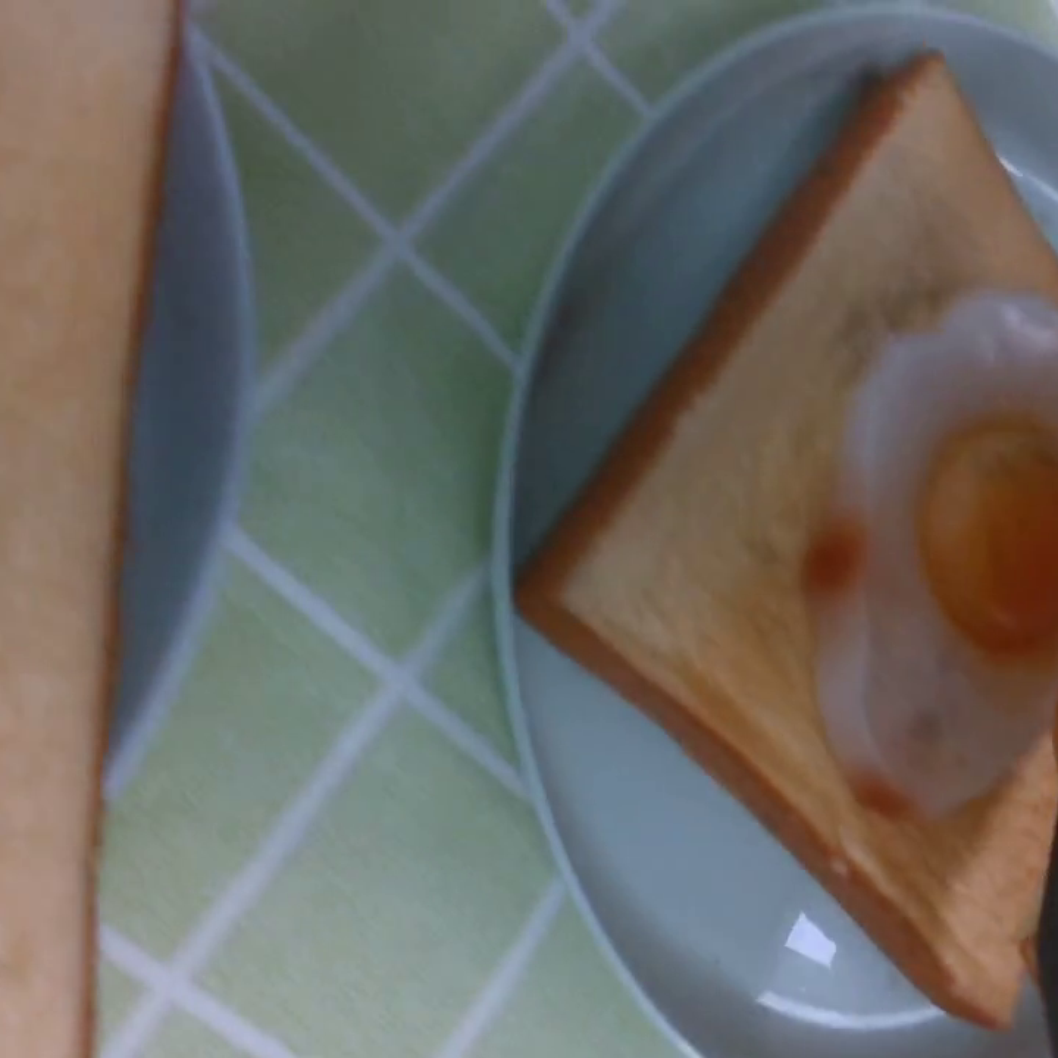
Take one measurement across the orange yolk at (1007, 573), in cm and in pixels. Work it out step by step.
Real size: about 4.1 cm
Edge pixels: (1001, 420), (1011, 665)
Size in the image = sqrt((1011 - 1001)^2 + (665 - 420)^2) = 245 px
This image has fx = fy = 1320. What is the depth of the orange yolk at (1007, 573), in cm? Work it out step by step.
Distance from the camera = focal length * real size / size in the image = 1320 * 4.1 / 245 = 22.1 cm
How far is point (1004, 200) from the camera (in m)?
0.225
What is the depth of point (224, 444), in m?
0.159
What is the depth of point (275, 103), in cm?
18.3
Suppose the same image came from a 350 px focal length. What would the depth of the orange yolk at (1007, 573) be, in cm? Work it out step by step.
Distance from the camera = focal length * real size / size in the image = 350 * 4.1 / 245 = 5.9 cm
